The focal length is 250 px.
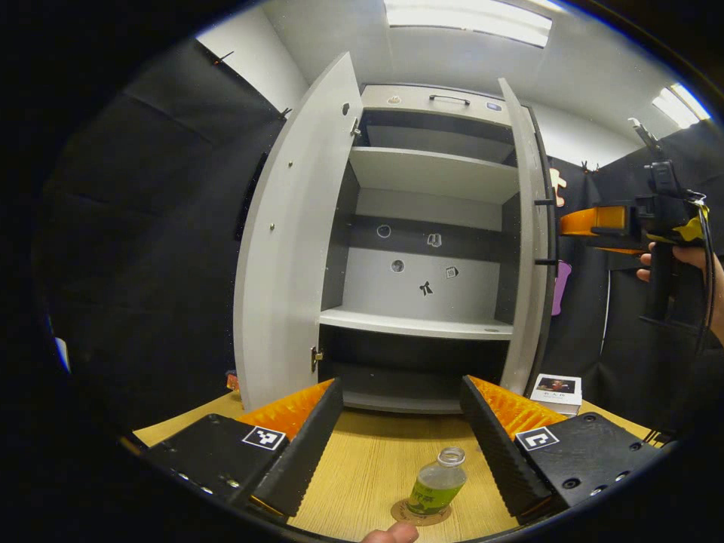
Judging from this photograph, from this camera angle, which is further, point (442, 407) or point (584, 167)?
point (584, 167)

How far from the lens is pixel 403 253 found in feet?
2.279

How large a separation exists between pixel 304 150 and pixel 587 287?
1.137 metres

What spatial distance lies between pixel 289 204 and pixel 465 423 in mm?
703

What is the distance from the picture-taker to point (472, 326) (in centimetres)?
49.3

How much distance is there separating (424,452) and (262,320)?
0.481 meters

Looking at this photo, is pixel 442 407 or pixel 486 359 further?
pixel 486 359

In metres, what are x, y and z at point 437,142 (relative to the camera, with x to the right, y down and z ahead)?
(0.208, -0.449, 0.608)

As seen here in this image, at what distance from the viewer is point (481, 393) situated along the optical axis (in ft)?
0.357

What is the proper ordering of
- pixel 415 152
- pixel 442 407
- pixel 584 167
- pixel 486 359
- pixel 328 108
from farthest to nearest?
pixel 584 167
pixel 486 359
pixel 415 152
pixel 442 407
pixel 328 108

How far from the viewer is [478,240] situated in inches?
25.93

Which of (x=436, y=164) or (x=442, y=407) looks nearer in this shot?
(x=442, y=407)

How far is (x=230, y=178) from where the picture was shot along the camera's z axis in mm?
815

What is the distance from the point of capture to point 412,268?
69.0cm

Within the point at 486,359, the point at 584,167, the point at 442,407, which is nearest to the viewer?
the point at 442,407

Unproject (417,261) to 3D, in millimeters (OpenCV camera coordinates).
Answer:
(161, -34, 688)

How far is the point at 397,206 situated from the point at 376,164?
0.177 metres

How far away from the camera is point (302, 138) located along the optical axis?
27.5cm

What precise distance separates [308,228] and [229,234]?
2.202 feet

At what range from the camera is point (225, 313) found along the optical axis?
0.840 m

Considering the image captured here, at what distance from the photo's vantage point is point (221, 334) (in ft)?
2.647

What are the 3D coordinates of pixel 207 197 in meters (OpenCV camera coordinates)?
(-0.595, -0.305, 0.733)

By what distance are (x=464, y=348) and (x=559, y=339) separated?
51.2 centimetres
